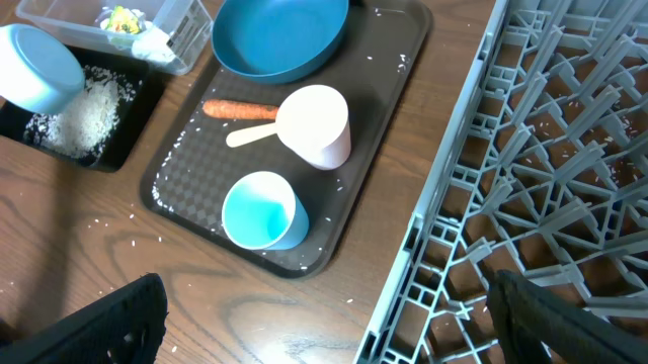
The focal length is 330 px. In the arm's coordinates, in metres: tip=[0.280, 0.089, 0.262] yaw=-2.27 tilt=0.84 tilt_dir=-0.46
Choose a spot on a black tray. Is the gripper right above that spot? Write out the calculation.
Black tray: pixel (194, 178)
Spot straight below the gripper: (379, 308)
Error right in the image ~ -0.252 m
Error up in the image ~ 0.167 m
Image right, in the arm's axes = (cos(yaw), sin(yaw)) = (cos(-2.27), sin(-2.27)) = (-0.644, -0.765)
Image up, in the arm's axes = (-sin(yaw), cos(yaw)) = (0.765, -0.644)
Move = error right * image right + error up * image up = -0.252 * (-0.644, -0.765) + 0.167 * (0.765, -0.644) = (0.290, 0.085) m
Target = tip + move = (0.280, 0.089) + (0.290, 0.085) = (0.570, 0.174) m
Length of the move = sqrt(0.290**2 + 0.085**2) = 0.302 m
Lined up (within 0.02 m)? 0.302 >= 0.02, so no
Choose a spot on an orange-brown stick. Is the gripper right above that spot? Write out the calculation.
Orange-brown stick: pixel (221, 109)
Spot straight below the gripper: (379, 308)
Error right in the image ~ -0.205 m
Error up in the image ~ 0.253 m
Image right, in the arm's axes = (cos(yaw), sin(yaw)) = (cos(-2.27), sin(-2.27)) = (-0.644, -0.765)
Image up, in the arm's axes = (-sin(yaw), cos(yaw)) = (0.765, -0.644)
Move = error right * image right + error up * image up = -0.205 * (-0.644, -0.765) + 0.253 * (0.765, -0.644) = (0.326, -0.006) m
Target = tip + move = (0.280, 0.089) + (0.326, -0.006) = (0.606, 0.083) m
Length of the move = sqrt(0.326**2 + (-0.006)**2) = 0.326 m
Lined up (within 0.02 m)? 0.326 >= 0.02, so no
